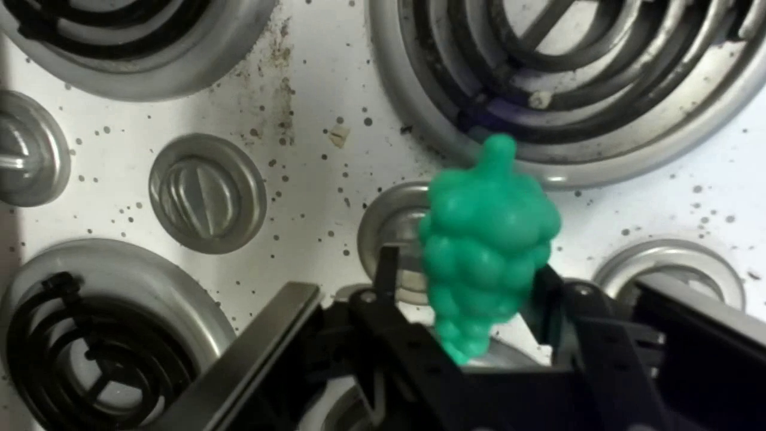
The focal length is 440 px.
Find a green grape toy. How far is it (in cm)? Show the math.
Pixel: (491, 226)
Opposite edges: (436, 176), (519, 309)
Size in pixels = sqrt((519 - 436)**2 + (309 - 176)**2) = 157 px
Real size ~ 4.9 cm
Distance from the camera = focal length * real size / size in pixels = 440 * 4.9 / 157 = 13.7 cm
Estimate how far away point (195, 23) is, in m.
0.163
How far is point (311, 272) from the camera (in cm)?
19.9
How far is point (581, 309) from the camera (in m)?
0.107
